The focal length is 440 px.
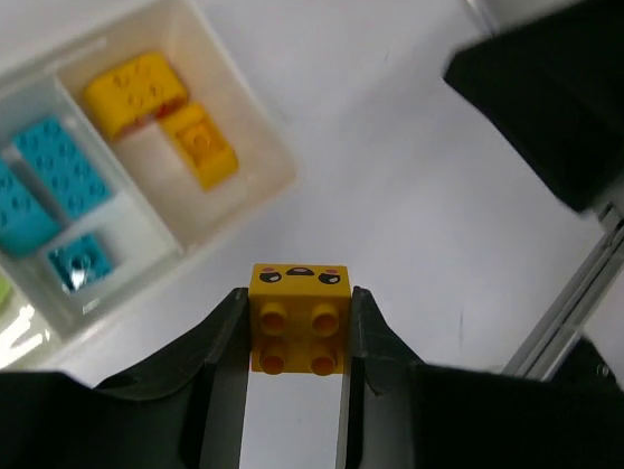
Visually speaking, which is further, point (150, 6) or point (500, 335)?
point (500, 335)

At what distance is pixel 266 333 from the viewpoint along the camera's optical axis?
10.2 cm

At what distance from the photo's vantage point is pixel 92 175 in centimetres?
29.6

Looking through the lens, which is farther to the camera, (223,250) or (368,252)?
(368,252)

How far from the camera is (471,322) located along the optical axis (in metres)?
0.440

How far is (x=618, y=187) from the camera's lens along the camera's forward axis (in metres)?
0.126

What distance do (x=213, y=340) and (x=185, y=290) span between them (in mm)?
253

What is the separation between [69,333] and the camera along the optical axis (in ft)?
1.001

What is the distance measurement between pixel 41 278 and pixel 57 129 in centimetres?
9.9

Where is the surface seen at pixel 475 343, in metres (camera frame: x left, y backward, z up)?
(-0.165, -0.441, -0.110)

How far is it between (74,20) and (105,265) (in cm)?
18.1

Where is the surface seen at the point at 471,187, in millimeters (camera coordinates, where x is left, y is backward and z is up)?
(-161, -449, 47)

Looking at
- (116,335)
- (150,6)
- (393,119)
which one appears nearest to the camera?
(150,6)

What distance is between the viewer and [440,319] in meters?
0.426

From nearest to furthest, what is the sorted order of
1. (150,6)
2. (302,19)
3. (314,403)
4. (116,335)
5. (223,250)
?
(314,403) → (150,6) → (116,335) → (223,250) → (302,19)

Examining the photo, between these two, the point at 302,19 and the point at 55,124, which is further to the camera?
the point at 302,19

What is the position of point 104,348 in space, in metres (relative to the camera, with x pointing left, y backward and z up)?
(0.152, -0.314, -0.084)

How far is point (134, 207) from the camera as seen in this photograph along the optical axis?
1.067ft

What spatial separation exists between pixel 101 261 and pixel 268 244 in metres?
0.129

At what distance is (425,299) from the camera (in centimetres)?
42.1

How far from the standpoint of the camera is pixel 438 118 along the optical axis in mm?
438

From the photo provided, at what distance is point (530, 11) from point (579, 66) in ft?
1.359

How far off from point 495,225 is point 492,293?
0.071m
